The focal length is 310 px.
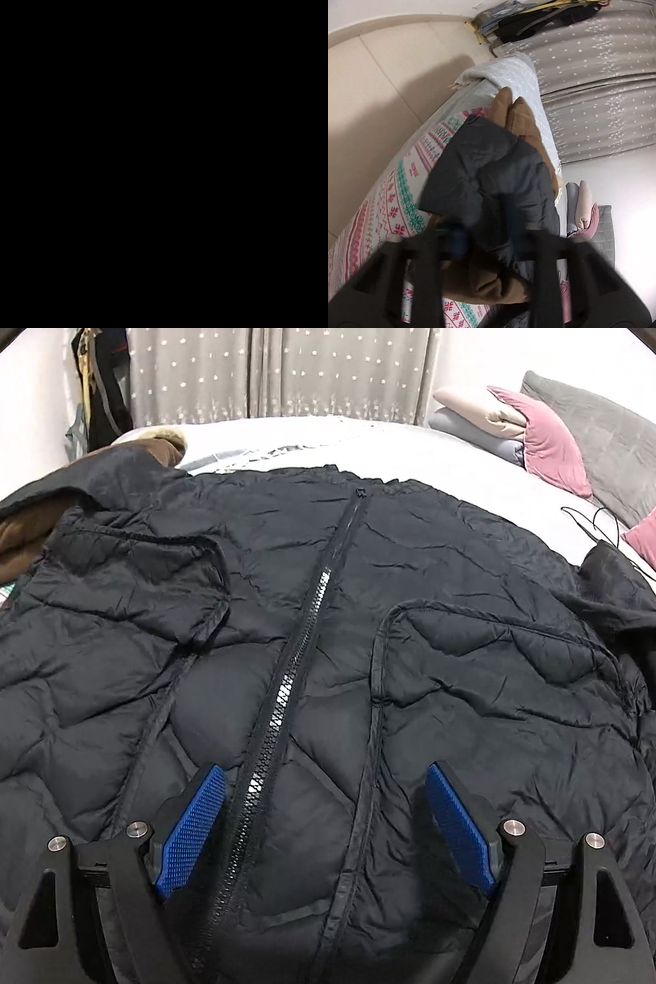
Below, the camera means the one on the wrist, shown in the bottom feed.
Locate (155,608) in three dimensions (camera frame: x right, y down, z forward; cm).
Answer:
(-10.7, -3.2, 17.4)

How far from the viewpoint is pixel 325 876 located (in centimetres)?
10.1

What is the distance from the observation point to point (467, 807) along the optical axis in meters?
0.080

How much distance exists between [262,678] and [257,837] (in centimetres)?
8.0

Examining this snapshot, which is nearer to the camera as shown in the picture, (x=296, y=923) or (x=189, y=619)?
(x=296, y=923)

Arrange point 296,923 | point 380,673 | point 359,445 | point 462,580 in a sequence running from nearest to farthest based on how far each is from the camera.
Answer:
point 296,923 → point 380,673 → point 462,580 → point 359,445

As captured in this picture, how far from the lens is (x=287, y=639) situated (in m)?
0.183

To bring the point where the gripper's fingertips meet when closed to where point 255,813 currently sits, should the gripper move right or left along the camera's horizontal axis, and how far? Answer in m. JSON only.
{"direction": "left", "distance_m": 0.032}

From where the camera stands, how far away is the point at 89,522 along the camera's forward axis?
210 millimetres

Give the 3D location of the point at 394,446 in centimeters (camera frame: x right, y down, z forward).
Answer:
(18.9, -61.4, 75.3)

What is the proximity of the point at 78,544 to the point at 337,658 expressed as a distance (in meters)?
0.243

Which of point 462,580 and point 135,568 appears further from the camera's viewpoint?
point 462,580

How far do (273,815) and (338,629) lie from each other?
0.376 feet

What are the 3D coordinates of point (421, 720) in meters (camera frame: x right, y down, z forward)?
(0.047, 0.032, 0.152)

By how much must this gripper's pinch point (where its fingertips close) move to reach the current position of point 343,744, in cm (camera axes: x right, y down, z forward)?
(0.5, -0.7, 1.6)

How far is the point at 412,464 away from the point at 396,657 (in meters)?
0.652

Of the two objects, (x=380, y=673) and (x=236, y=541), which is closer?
(x=380, y=673)

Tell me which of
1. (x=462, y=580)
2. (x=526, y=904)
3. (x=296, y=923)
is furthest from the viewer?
(x=462, y=580)

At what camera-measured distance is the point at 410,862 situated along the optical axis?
10.4 centimetres

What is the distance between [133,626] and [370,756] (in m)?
0.158

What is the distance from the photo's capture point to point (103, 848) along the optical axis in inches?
2.24

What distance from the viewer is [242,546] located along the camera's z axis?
9.99 inches

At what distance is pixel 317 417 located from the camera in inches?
41.77

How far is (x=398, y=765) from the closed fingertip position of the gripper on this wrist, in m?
0.033

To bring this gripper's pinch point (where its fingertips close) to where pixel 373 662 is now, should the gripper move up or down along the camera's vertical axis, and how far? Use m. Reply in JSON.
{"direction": "up", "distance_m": 0.045}

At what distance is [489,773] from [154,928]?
5.71 inches

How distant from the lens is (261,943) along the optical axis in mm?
80
